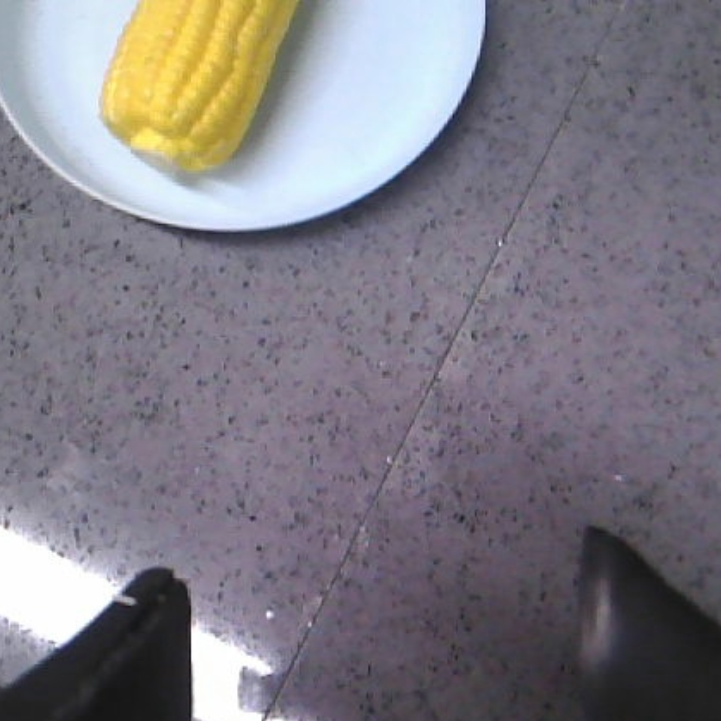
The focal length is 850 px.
how much the gripper must go left-right, up-down and front-back for touching the corn? Report lengths in centimetres.
Answer:
Left 6.3 cm; up 7.5 cm; forward 20.1 cm.
What's the range from the camera to the plate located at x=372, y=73? Report lengths in centimetres.
Answer:
32.9 cm.
Determine the left-right offset of the plate from the fingertips. Report lengths in centimetres.
Answer:
Left 0.5 cm.
Going by the picture from the wrist, should the gripper shift up or shift down to point at the plate?
Answer:
Up.
